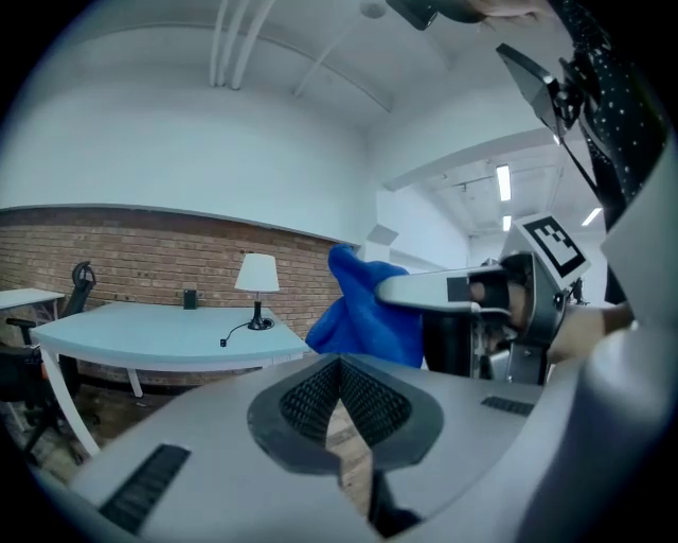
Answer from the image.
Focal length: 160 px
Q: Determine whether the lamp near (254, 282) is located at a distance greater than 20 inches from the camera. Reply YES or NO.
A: YES
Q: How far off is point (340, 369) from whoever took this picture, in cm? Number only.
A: 10.0
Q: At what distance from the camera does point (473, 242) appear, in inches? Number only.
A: 193.8
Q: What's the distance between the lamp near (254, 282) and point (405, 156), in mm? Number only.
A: 1840
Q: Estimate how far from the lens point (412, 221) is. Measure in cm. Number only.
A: 241.9
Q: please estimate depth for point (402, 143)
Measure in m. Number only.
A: 1.419
